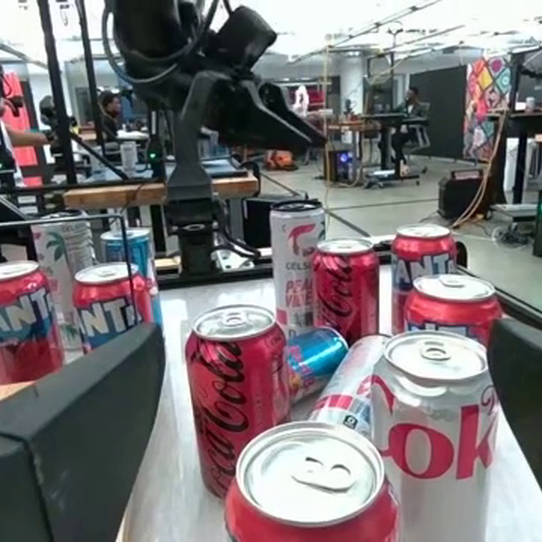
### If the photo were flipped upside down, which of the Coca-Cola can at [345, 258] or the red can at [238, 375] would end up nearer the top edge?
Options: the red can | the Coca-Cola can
the red can

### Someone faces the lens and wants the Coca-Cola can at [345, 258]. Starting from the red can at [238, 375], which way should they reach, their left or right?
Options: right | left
left

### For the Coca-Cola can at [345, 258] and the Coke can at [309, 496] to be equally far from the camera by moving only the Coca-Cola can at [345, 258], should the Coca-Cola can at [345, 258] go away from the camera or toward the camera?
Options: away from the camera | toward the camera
toward the camera

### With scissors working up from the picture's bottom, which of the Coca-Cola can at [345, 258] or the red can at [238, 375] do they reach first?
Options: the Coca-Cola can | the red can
the red can

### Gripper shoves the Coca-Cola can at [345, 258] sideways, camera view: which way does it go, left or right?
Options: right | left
right

